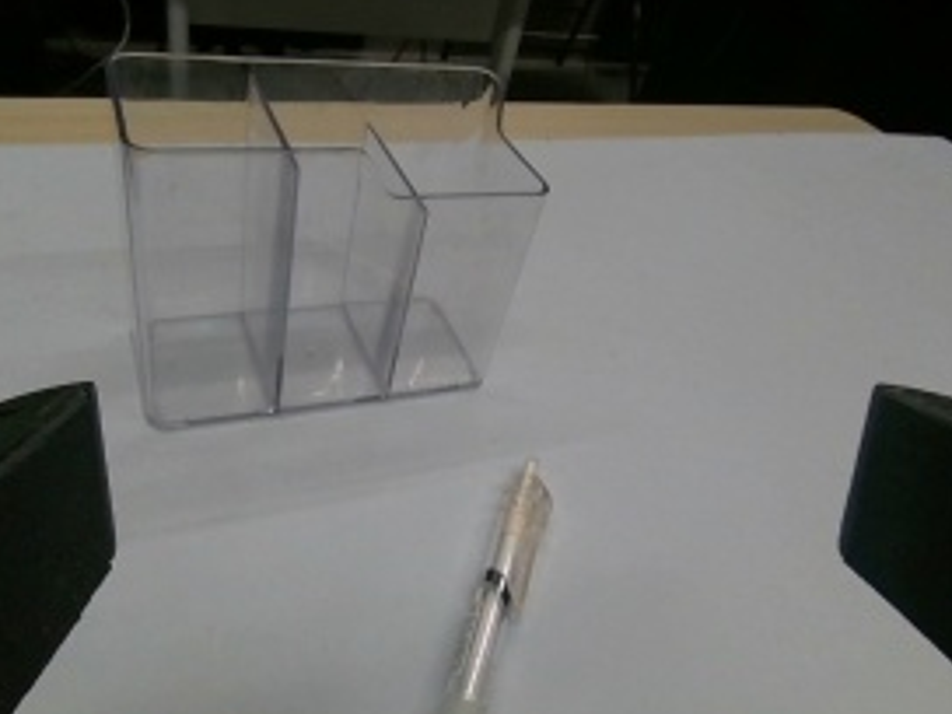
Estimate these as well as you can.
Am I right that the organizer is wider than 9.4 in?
No.

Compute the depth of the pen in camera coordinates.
8.2 in.

